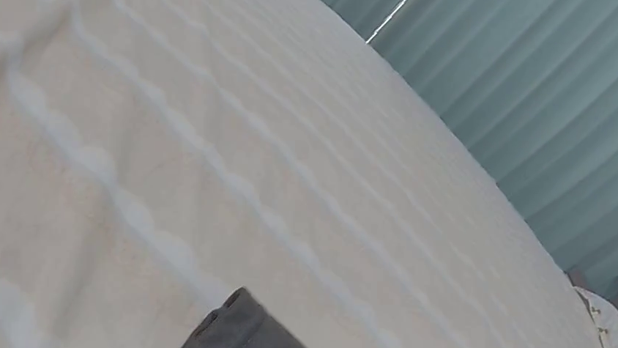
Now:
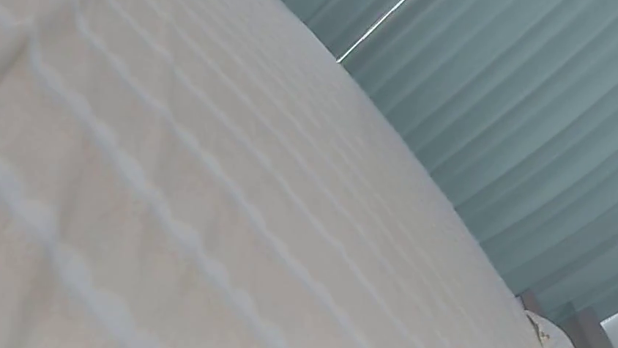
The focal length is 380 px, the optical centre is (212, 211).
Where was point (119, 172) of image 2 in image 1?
[171, 127]
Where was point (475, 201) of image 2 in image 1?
[515, 176]
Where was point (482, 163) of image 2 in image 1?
[519, 137]
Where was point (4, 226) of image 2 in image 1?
[63, 170]
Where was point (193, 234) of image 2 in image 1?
[248, 186]
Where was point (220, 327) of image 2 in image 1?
[284, 274]
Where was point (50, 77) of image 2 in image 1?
[95, 42]
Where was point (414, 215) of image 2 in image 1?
[458, 186]
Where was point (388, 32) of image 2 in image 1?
[413, 11]
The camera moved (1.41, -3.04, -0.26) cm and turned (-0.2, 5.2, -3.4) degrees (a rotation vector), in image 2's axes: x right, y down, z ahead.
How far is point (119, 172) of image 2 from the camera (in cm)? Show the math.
Match in image 1: (171, 127)
Lens distortion: small
With the camera's turn undone = (171, 127) rotated by (0.2, -5.2, 3.4) degrees = (141, 121)
Shift in y = 121 - 172 = -51 px
Pixels from centre = 121 - 211 = -90 px
Depth = (focal length · move down - pixels from centre · move ahead) / shift = (380 · (-3.04) - (-90) · (-0.26)) / (-51) = (-1155.2 - 23.4) / (-51) = -1178.6 / (-51) = 23.1 cm
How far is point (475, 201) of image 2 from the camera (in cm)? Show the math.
Match in image 1: (515, 176)
Lens distortion: too large to triangulate
Depth ≈ 137.8 cm
